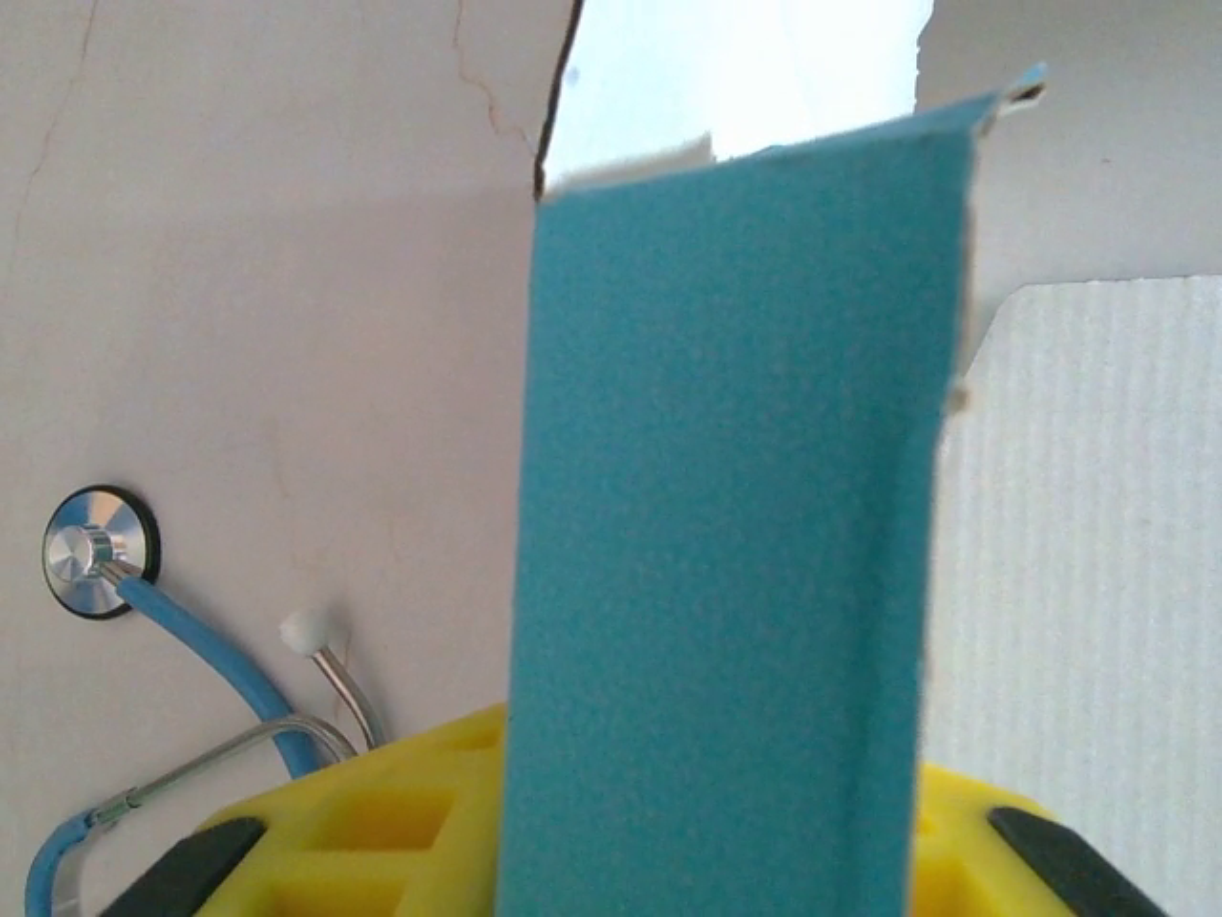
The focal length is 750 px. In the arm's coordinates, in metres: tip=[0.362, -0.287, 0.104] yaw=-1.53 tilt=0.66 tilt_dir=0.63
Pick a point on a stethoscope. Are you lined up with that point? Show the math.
Stethoscope: pixel (104, 539)
Spot straight below the gripper: (770, 640)
Gap right in the image: about -0.220 m
Gap up in the image: about 0.023 m
Image right, in the arm's axes = (cos(yaw), sin(yaw)) = (cos(-1.53), sin(-1.53)) = (0.041, -0.999)
Image up, in the arm's axes = (-sin(yaw), cos(yaw)) = (0.999, 0.041)
Move = gap right * image right + gap up * image up = -0.220 * (0.041, -0.999) + 0.023 * (0.999, 0.041) = (0.014, 0.221) m
Target = tip + move = (0.362, -0.287) + (0.014, 0.221) = (0.376, -0.066) m
Distance to move = sqrt(0.014^2 + 0.221^2) = 0.221 m
Lined up (within 0.02 m)? 0.221 >= 0.02, so no
